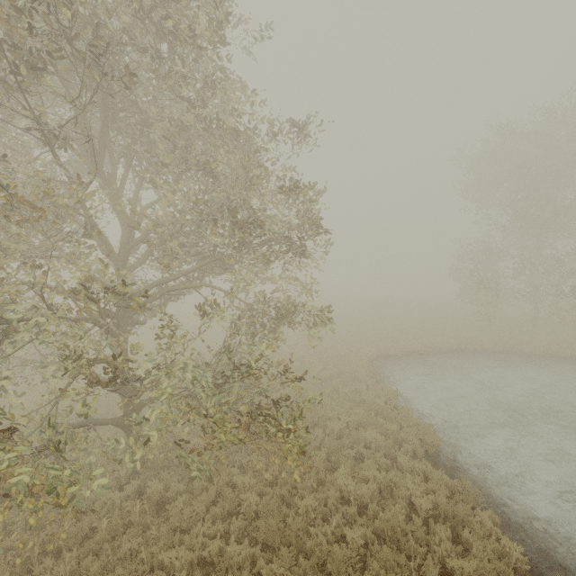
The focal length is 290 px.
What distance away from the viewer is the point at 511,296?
25.1m

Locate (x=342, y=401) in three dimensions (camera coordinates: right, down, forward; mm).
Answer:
(2350, 4914, 12430)

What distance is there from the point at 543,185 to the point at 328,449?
24253 millimetres

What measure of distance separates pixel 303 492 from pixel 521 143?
28.1 metres

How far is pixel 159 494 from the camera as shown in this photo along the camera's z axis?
8023mm

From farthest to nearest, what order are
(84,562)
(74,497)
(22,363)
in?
1. (22,363)
2. (84,562)
3. (74,497)

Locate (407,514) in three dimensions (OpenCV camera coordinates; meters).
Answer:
(3.08, 5.85, 7.45)

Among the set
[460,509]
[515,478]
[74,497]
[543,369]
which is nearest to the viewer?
[74,497]

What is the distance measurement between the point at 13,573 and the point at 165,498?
305 centimetres

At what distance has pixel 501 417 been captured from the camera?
39.9ft

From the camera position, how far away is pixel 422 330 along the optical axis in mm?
25547

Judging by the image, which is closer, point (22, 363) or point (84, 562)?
point (84, 562)

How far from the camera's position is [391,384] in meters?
15.1

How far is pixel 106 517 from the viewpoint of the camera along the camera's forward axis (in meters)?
7.04

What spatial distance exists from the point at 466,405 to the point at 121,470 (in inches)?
545

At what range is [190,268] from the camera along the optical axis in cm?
868

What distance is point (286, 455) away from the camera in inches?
247

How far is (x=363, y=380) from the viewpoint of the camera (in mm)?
14664

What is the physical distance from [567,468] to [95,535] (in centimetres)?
1369

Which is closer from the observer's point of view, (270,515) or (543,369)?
(270,515)

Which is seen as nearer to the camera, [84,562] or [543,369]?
[84,562]
